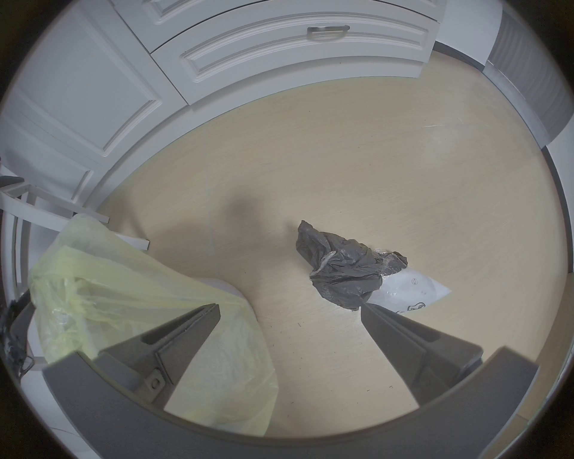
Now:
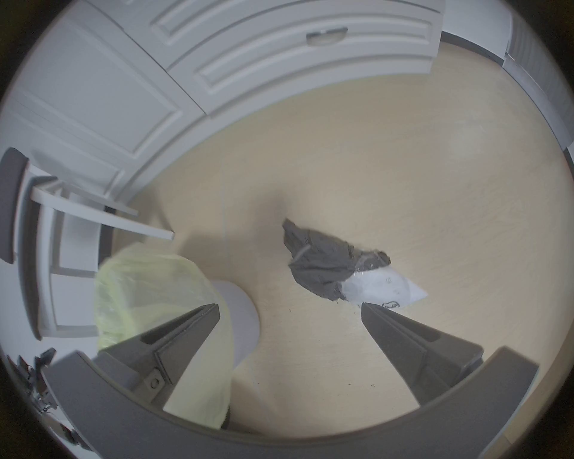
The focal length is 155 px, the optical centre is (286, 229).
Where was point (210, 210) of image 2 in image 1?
[192, 214]
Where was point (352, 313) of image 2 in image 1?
hidden
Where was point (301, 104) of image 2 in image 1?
[295, 98]
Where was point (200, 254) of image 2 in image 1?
[182, 266]
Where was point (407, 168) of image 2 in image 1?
[408, 167]
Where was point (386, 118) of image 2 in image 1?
[384, 116]
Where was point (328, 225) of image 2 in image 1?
[336, 226]
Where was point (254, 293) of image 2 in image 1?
[254, 309]
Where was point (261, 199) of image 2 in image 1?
[255, 198]
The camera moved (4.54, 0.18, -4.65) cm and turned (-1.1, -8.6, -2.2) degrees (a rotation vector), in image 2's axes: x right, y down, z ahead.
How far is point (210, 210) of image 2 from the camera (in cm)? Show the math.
Same point in image 1: (192, 214)
Lens distortion: too large to triangulate
Depth ≈ 39.7 cm
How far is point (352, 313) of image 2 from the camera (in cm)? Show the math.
Same point in image 1: hidden, so can't triangulate
Depth ≈ 25.0 cm
